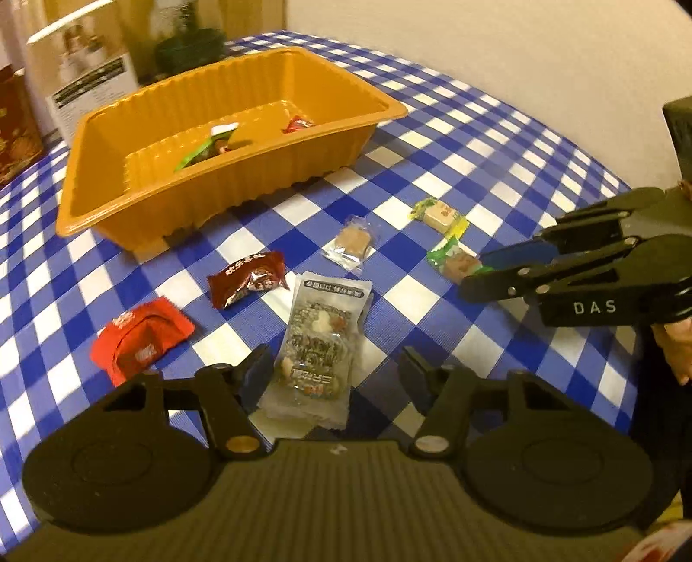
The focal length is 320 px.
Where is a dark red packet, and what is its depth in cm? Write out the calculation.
Location: (258, 272)
Opposite edges: (210, 290), (284, 267)
Size in pixels = √((284 - 210)² + (290 - 267)²) = 77 px
True size ≈ 5.2 cm
Distance = focal length × true size / size in pixels = 320 × 5.2 / 77 = 21.6 cm
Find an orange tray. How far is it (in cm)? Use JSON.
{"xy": [130, 199], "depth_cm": 16.4}
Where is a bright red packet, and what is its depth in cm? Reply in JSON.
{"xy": [138, 338], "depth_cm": 15.9}
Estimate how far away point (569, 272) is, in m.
0.125
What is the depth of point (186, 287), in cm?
20.7
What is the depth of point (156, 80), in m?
0.424
